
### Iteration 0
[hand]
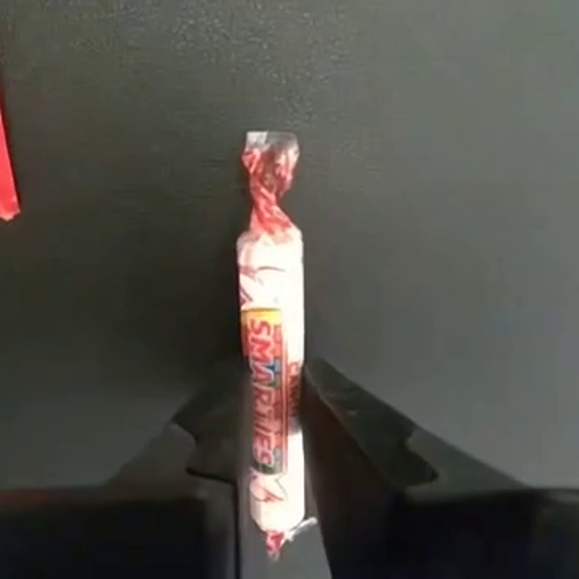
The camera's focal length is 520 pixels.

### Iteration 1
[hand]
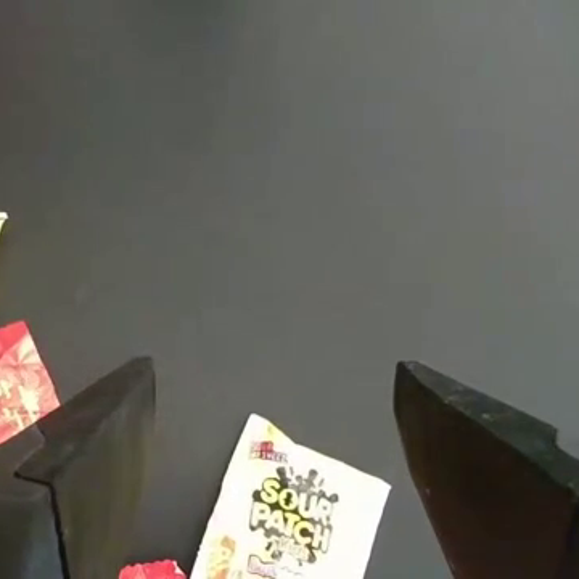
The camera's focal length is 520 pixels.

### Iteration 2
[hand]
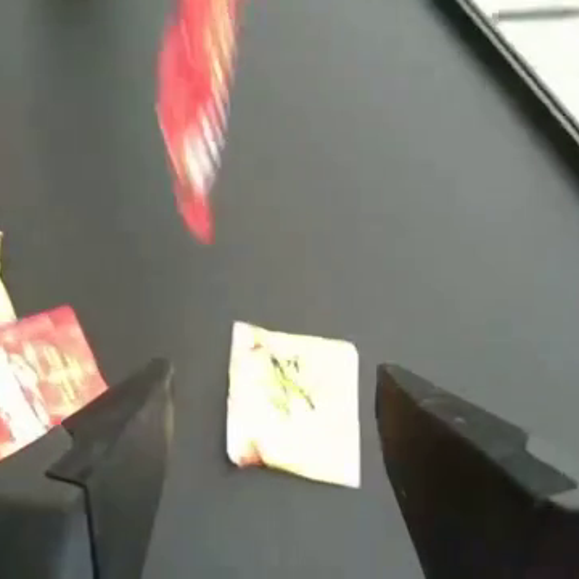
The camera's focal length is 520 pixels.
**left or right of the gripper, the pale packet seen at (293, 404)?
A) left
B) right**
B

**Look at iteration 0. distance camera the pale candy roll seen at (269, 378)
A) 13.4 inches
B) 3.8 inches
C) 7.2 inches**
B

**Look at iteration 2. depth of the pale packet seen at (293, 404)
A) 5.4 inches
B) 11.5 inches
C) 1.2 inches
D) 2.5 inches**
B

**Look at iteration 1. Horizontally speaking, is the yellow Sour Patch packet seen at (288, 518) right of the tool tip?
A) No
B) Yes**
B

